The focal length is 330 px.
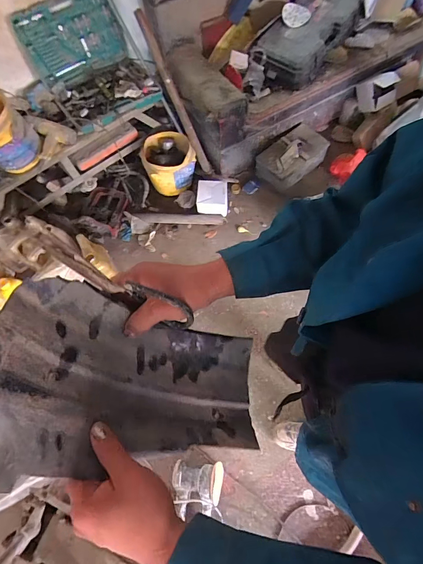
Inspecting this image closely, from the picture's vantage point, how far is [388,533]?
0.242 meters

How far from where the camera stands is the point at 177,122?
177.3 cm

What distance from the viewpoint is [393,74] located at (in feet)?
5.925

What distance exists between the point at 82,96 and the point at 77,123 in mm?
201

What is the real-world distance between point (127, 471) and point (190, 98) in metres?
1.675

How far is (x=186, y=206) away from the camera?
1.796 m

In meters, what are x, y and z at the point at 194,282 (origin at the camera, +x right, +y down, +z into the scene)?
(-0.022, 0.000, 0.424)

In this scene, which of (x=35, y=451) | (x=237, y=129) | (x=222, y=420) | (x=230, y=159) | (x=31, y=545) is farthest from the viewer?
(x=230, y=159)

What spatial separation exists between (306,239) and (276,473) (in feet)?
4.015

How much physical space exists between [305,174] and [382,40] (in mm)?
824

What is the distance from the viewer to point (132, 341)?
0.442 meters

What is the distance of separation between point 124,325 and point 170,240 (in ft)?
4.429

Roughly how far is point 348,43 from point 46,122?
1584 millimetres

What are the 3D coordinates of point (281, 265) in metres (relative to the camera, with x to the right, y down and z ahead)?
(0.091, -0.022, 0.426)

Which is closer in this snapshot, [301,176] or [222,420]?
[222,420]

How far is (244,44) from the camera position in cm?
183.2

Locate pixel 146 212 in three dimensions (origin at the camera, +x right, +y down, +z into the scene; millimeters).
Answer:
(-354, -381, 1792)

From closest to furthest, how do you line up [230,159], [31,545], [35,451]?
[35,451], [31,545], [230,159]

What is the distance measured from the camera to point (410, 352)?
26.0cm

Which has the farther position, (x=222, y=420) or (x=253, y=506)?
(x=253, y=506)

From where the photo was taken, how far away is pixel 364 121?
72.94 inches

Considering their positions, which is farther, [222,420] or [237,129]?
[237,129]

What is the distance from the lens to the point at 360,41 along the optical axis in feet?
5.734
